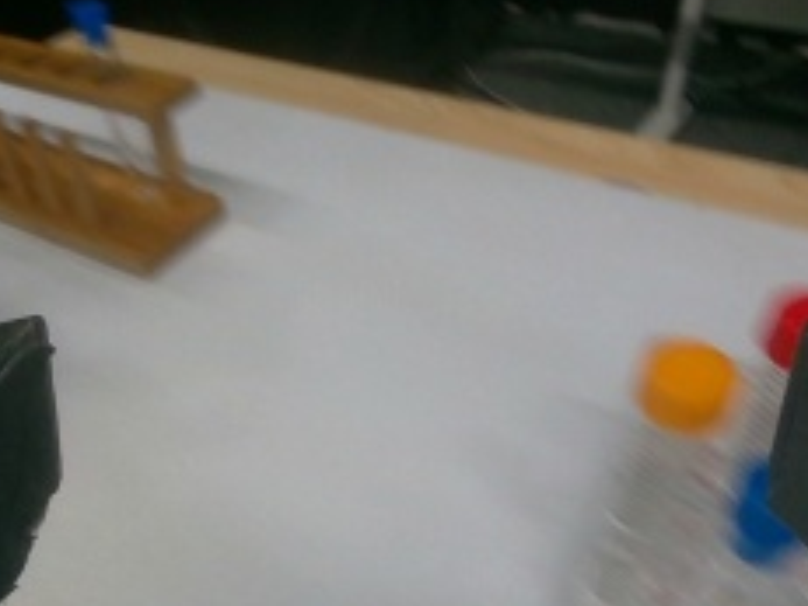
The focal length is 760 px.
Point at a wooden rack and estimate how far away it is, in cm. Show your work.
Position in the image: (120, 211)
Edge pixels: (21, 225), (64, 51)
Apparent span = √((64 - 21)² + (225 - 51)²) = 179 px
Actual span ≈ 10.1 cm
Depth = focal length · actual span / apparent span = 760 · 10.1 / 179 = 42.9 cm
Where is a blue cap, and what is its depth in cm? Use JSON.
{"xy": [85, 8], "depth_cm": 38.2}
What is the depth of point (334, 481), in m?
0.299
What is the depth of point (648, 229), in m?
0.411
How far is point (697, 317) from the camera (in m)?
0.357
